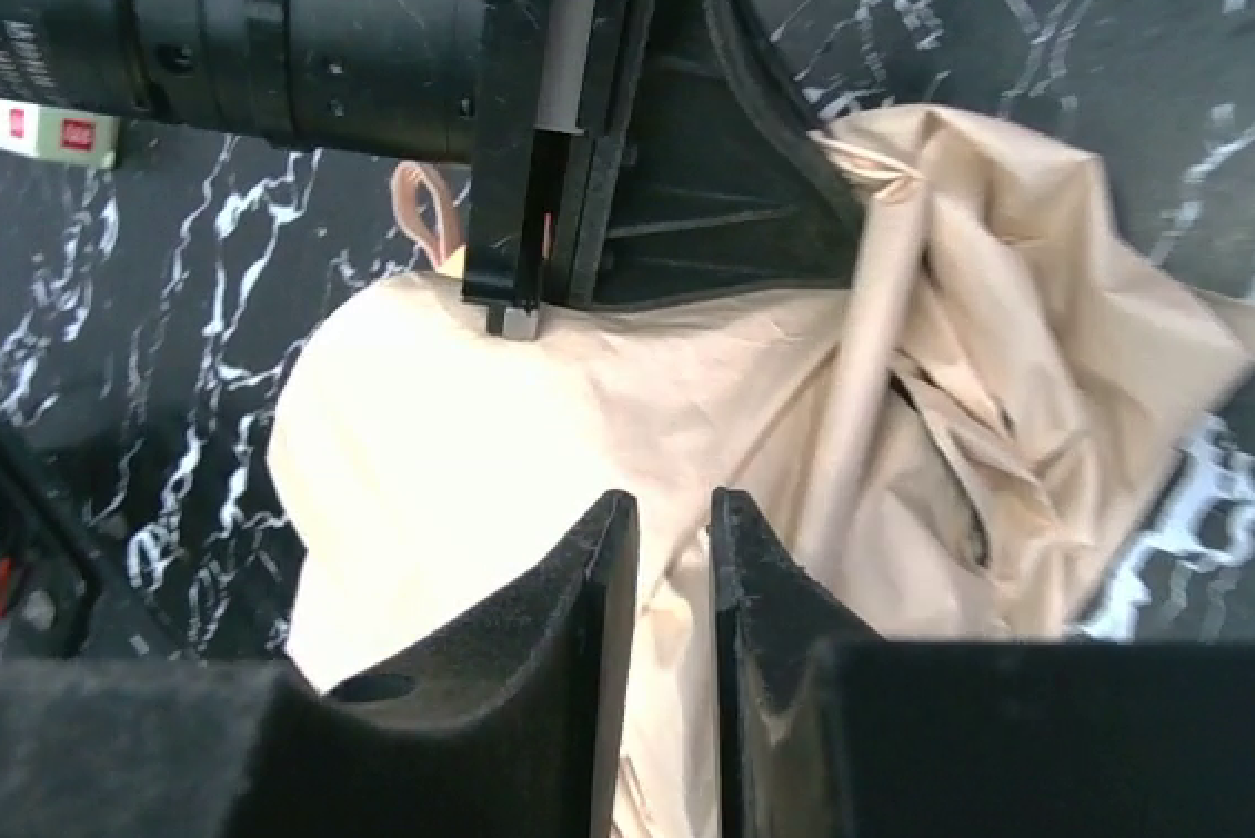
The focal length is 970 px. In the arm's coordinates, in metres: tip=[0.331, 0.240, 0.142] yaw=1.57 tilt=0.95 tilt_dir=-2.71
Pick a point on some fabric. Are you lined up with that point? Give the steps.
Fabric: pixel (942, 412)
Where the gripper would land if lowered straight down: (809, 471)
Gap right in the image: about 0.018 m
Gap up in the image: about 0.011 m
Image right, in the arm's axes = (cos(yaw), sin(yaw)) = (cos(1.57), sin(1.57)) = (0.001, 1.000)
Image up, in the arm's axes = (-sin(yaw), cos(yaw)) = (-1.000, 0.001)
Move = gap right * image right + gap up * image up = 0.018 * (0.001, 1.000) + 0.011 * (-1.000, 0.001) = (-0.011, 0.018) m
Target = tip + move = (0.331, 0.240) + (-0.011, 0.018) = (0.320, 0.258) m
Length of the move = sqrt((-0.011)^2 + 0.018^2) = 0.021 m
Lined up (within 0.02 m)? 0.021 >= 0.02, so no
